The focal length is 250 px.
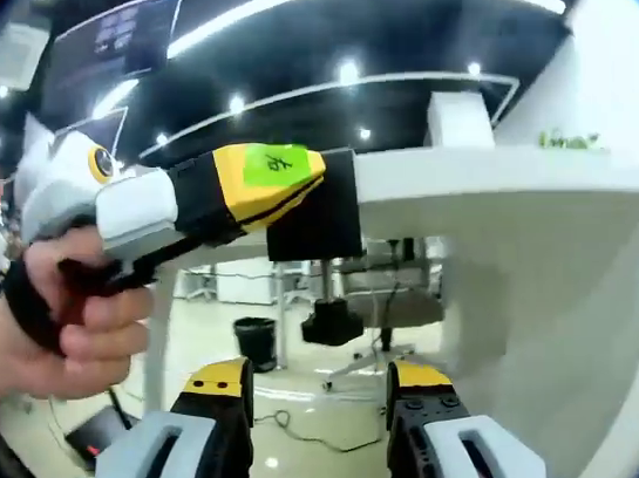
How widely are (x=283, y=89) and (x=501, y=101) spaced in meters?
3.35

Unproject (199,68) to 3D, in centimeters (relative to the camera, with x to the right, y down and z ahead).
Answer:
(-144.2, -205.6, 219.7)

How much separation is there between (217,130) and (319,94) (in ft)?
5.82

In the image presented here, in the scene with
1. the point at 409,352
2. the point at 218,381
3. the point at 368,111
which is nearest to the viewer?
the point at 218,381

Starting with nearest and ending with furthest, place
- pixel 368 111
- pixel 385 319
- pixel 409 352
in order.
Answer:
pixel 385 319 < pixel 409 352 < pixel 368 111

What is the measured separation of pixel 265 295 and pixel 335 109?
2.83 m

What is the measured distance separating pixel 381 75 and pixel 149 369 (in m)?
3.44

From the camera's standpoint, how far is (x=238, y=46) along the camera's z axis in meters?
2.01

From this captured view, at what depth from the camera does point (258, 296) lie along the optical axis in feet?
9.36

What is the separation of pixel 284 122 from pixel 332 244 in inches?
157.50

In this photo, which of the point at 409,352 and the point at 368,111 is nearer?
the point at 409,352

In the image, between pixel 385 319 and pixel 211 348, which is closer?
pixel 385 319

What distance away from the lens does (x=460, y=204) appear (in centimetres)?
13.0

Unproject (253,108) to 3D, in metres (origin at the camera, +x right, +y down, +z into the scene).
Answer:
(-0.962, -1.913, 3.174)

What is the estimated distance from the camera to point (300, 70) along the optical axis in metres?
2.57

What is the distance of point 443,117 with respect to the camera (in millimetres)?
2611

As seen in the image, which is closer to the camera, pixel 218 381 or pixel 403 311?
pixel 218 381

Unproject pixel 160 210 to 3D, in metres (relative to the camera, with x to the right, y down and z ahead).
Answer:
(-0.058, -0.011, 0.076)

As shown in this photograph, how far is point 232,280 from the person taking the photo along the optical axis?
295.7cm

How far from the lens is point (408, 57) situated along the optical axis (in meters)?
2.31

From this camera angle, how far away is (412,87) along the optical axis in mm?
2788

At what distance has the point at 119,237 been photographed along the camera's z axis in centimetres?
6.9

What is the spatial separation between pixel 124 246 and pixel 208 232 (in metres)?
0.04
